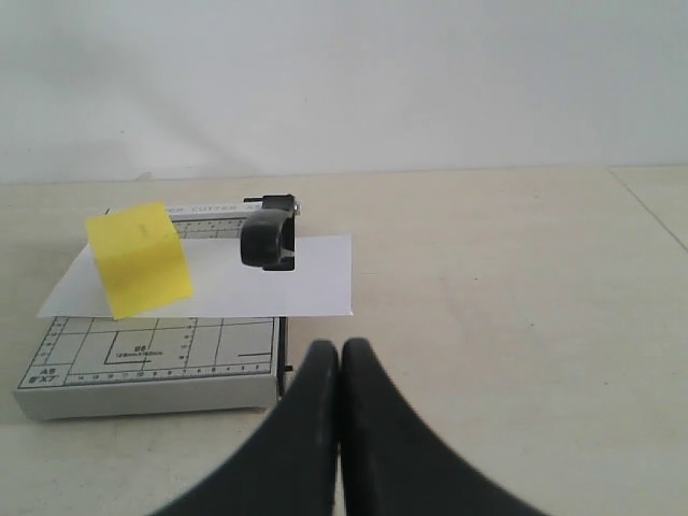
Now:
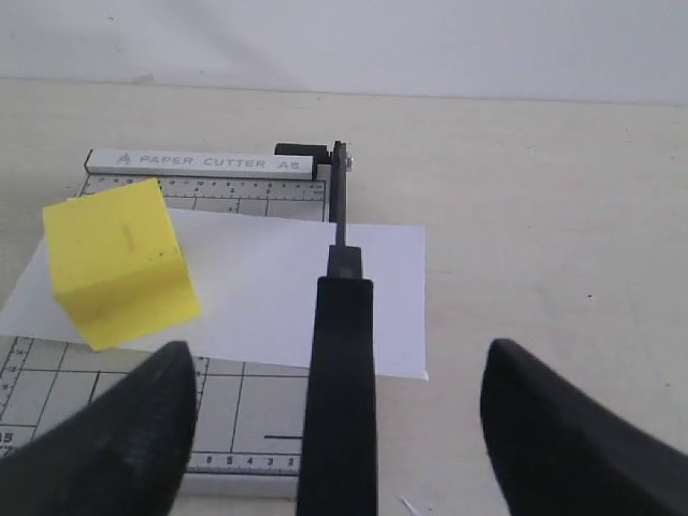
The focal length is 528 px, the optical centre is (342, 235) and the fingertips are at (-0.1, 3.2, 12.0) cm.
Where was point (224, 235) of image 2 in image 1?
[207, 251]
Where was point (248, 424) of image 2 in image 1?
[226, 350]
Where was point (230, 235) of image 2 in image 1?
[211, 251]
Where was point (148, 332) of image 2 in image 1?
[154, 306]
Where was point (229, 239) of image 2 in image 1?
[211, 252]
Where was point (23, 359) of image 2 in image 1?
[61, 328]
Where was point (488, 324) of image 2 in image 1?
[401, 295]
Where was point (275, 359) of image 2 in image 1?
[244, 314]
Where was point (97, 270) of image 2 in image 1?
[123, 246]
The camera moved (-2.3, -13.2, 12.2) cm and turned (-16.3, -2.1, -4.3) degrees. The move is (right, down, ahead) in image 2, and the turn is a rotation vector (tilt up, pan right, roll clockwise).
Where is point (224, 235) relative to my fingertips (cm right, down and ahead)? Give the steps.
In image 1: (207, 251)
Lens distortion: small
Without the rotation = (207, 251) rotated by (16.3, 2.1, 4.3) degrees = (228, 89)
Disparity in y = 89 - 235 = -146 px
Pixels from centre = 89 - 235 = -146 px
Depth = (focal length * move down - pixels from centre * move ahead) / disparity = (528 * (-13.2) - (-146) * 12.2) / (-146) = (-6969.6 - (-1781.2)) / (-146) = -5188.4 / (-146) = 35.5 cm
Right of the camera = (x - centre x) * depth / focal length = (224 - 342) * 35.5 / 528 = -7.9 cm
Down from the camera = (y - centre y) * depth / focal length = (235 - 235) * 35.5 / 528 = 0.0 cm
From the fingertips = (right, down, depth) - fingertips = (-7.9, 0.0, 35.5) - (-0.1, 3.2, 12.0) = (-7.8, -3.2, 23.5) cm
Would closing now pinch that exact spot? no
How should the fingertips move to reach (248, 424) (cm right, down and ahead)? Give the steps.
In image 1: (226, 350)
Lens distortion: small
Without the rotation = (226, 350) rotated by (16.3, 2.1, 4.3) degrees = (246, 190)
Disparity in y = 190 - 424 = -234 px
Pixels from centre = 190 - 235 = -45 px
Depth = (focal length * move down - pixels from centre * move ahead) / disparity = (528 * (-13.2) - (-45) * 12.2) / (-234) = (-6969.6 - (-549)) / (-234) = -6420.6 / (-234) = 27.4 cm
Right of the camera = (x - centre x) * depth / focal length = (248 - 342) * 27.4 / 528 = -4.9 cm
Down from the camera = (y - centre y) * depth / focal length = (424 - 235) * 27.4 / 528 = 9.8 cm
From the fingertips = (right, down, depth) - fingertips = (-4.9, 9.8, 27.4) - (-0.1, 3.2, 12.0) = (-4.8, 6.6, 15.4) cm
Would closing now pinch that exact spot? no
